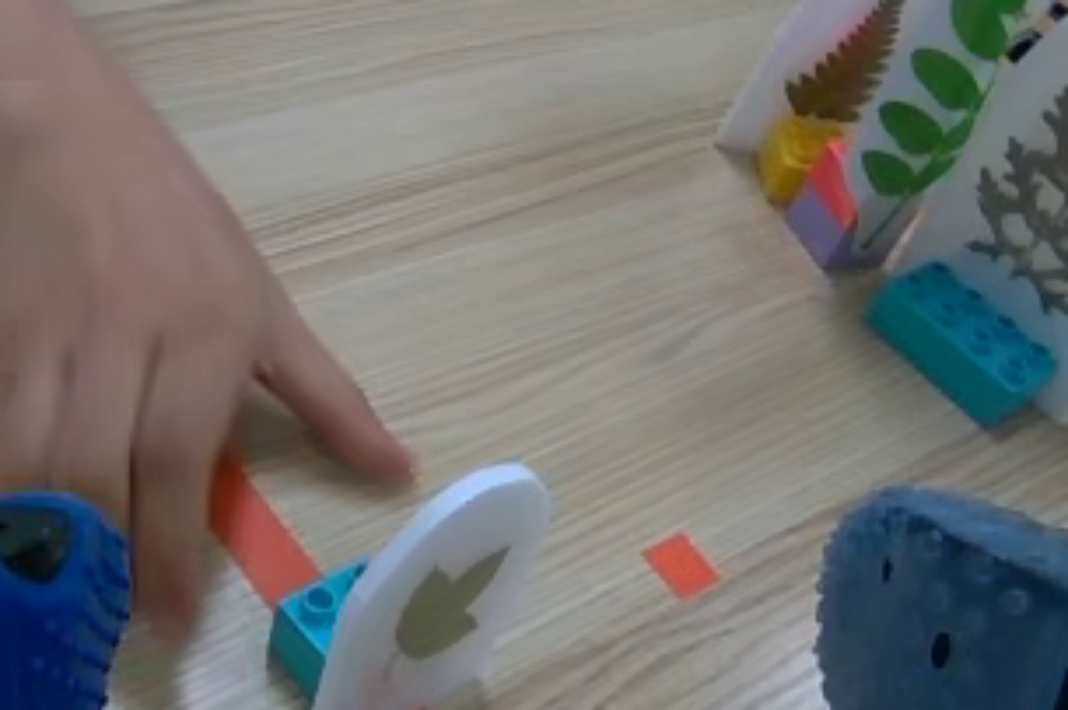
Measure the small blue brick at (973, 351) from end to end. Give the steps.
Real size ≈ 6.7 cm
Edge pixels: (895, 281), (1028, 400)
Size in pixels = √((1028 - 895)² + (400 - 281)²) = 178 px
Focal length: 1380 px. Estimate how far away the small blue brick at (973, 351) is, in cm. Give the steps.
Distance = focal length × real size / size in pixels = 1380 × 6.7 / 178 = 51.9 cm
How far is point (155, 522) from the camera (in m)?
0.356
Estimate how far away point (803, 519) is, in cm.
45.8
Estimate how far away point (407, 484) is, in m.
0.427
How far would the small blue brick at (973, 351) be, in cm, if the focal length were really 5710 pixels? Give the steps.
Distance = focal length × real size / size in pixels = 5710 × 6.7 / 178 = 214.9 cm
